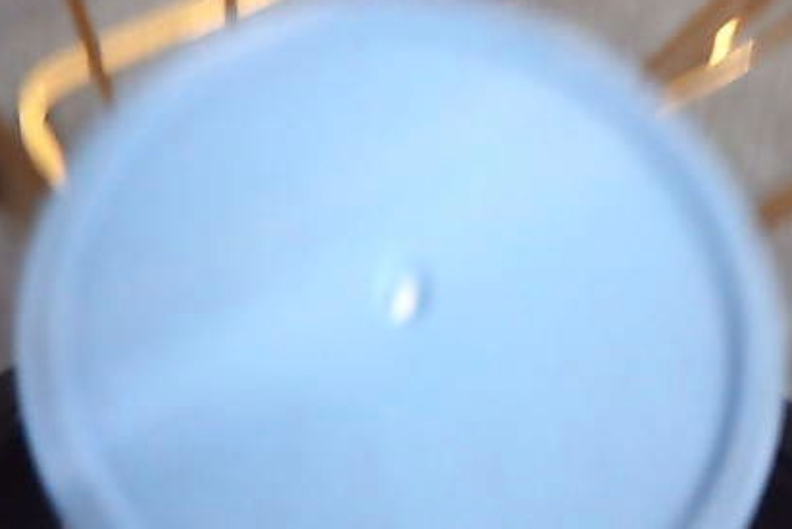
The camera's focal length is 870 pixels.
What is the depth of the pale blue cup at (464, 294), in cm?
7.0
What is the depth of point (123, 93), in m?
0.23
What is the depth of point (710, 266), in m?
0.07
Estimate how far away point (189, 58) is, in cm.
8.0
